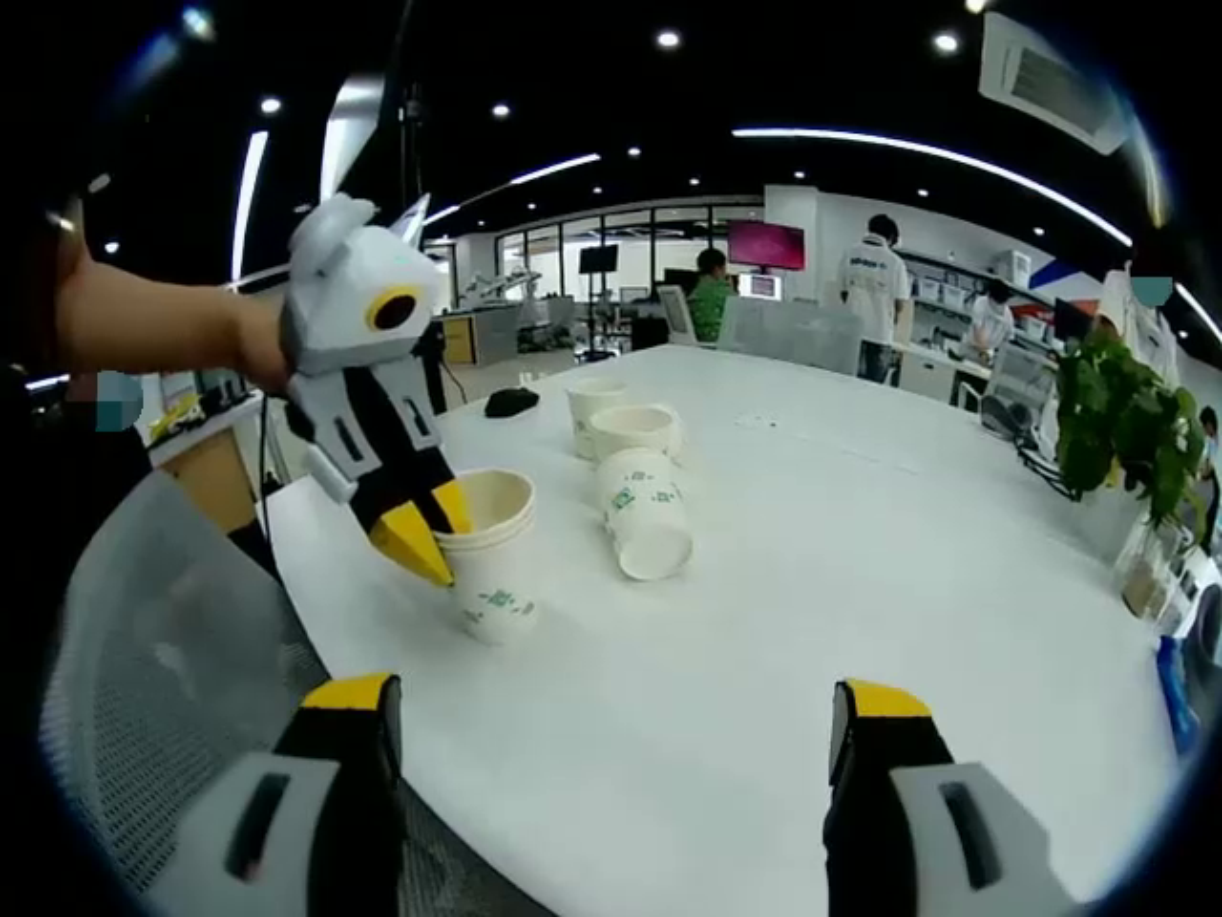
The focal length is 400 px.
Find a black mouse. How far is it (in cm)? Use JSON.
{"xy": [506, 402], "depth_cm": 63.7}
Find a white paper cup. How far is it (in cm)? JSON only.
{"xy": [493, 564], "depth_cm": 20.3}
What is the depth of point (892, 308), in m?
1.706
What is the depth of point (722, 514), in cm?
36.8
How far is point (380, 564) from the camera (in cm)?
30.4
